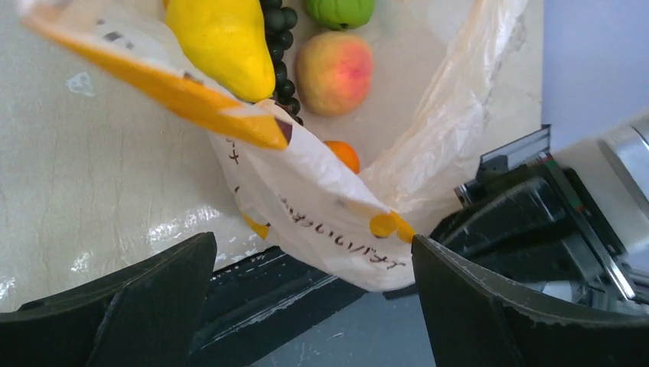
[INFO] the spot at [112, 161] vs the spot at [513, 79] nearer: the spot at [112, 161]
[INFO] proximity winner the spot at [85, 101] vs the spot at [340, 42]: the spot at [85, 101]
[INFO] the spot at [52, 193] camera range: 9.2 in
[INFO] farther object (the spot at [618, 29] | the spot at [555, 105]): the spot at [555, 105]
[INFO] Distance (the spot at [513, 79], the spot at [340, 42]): 17.7 in
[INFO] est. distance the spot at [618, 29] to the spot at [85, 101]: 31.4 in
